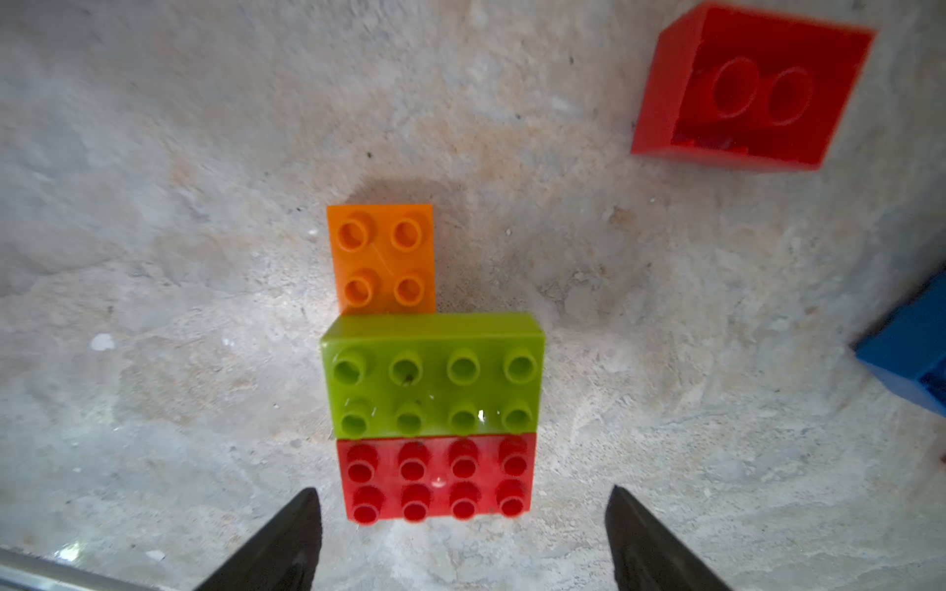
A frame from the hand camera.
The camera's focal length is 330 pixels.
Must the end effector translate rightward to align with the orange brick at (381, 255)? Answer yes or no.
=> No.
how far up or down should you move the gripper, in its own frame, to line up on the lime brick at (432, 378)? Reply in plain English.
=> The gripper's vertical error to the lime brick at (432, 378), expressed in its own frame, is 28 millimeters up.
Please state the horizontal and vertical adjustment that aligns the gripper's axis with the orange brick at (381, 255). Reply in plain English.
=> To line the gripper up with the orange brick at (381, 255) in its own frame, it should move 25 millimeters to the left and 57 millimeters up.
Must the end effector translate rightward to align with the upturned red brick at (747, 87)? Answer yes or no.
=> Yes.
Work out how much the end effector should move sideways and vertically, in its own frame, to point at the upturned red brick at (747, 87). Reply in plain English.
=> Move 79 millimeters to the right and 99 millimeters up.
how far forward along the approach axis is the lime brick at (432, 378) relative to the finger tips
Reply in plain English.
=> About 16 millimeters along the axis.
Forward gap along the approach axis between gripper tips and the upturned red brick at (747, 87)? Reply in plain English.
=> Roughly 46 millimeters.
